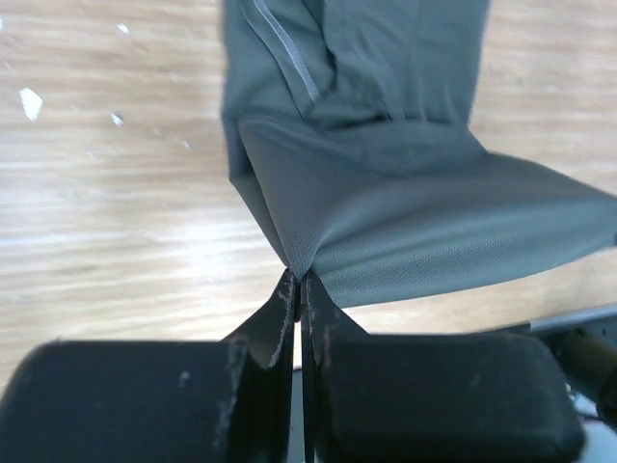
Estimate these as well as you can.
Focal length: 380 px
If I drew a straight line from the spot at pixel <290, 214> to the spot at pixel <121, 126>, how long would it be? Use centimeters. Leave out the unit.
16.0

Of the spot at pixel <225, 330> and the spot at pixel <201, 403>, which lies nearer to the camera?
spot at pixel <201, 403>

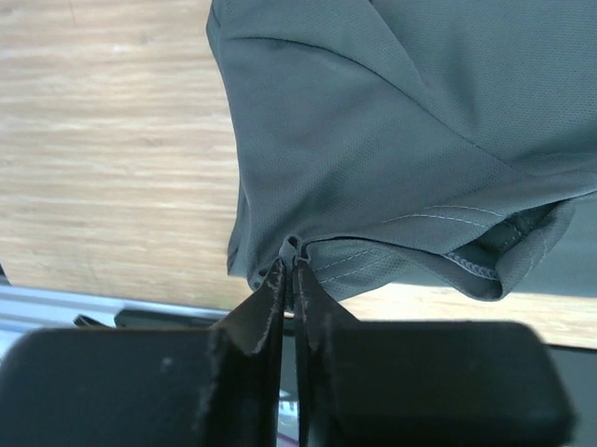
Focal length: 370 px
If I drew a straight line from the spot at pixel <154, 266> to the spot at pixel <227, 150>, how long would it be? Use centimeters. Leave out the unit.
13.6

Of the spot at pixel <331, 357> and the spot at pixel <577, 153>, which lies nearer to the camera?
spot at pixel <331, 357>

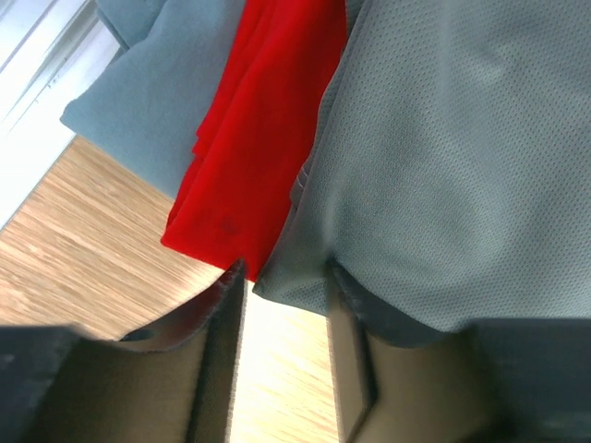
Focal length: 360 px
If I drew a straight line from the spot at pixel <416, 212> to the spot at pixel <556, 131>, how long would it be? Use centimeters. Leave out the unit.
5.1

